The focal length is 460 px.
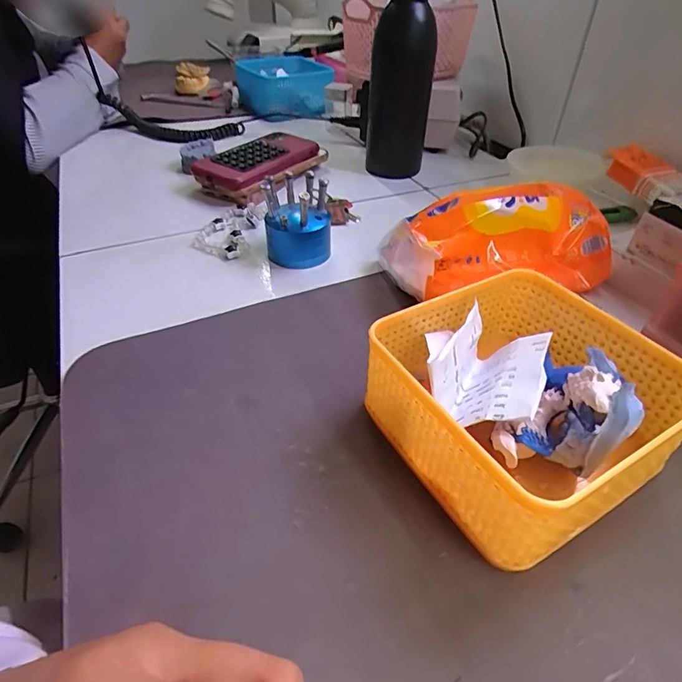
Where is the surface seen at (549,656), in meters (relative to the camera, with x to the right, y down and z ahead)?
(0.086, 0.130, 0.191)

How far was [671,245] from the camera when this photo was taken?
358 mm

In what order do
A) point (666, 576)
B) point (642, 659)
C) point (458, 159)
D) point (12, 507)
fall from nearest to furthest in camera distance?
point (642, 659), point (666, 576), point (458, 159), point (12, 507)

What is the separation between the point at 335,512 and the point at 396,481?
38 mm

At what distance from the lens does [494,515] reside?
20.0 centimetres

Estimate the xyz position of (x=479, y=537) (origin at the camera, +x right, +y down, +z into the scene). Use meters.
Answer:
(0.066, 0.093, 0.219)

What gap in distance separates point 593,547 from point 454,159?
0.53 metres

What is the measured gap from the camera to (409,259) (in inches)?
14.12

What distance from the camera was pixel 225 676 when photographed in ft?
0.43

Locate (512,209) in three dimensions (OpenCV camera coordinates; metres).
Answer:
(0.131, -0.100, 0.353)

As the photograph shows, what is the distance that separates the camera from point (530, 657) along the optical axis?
191 millimetres

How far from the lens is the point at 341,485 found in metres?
0.25

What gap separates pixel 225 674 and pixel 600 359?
23.0cm

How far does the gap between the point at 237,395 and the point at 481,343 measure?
17.3cm

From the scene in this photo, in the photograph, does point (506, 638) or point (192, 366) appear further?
point (192, 366)

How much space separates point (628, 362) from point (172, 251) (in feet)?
1.29

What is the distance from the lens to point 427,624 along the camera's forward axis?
202 mm

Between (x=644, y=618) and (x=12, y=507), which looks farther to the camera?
(x=12, y=507)

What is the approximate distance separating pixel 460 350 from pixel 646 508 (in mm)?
123

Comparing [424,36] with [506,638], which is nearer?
[506,638]

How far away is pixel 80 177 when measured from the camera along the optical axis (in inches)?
25.94

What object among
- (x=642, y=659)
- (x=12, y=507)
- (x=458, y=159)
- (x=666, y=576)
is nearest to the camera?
(x=642, y=659)

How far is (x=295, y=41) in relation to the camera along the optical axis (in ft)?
2.60
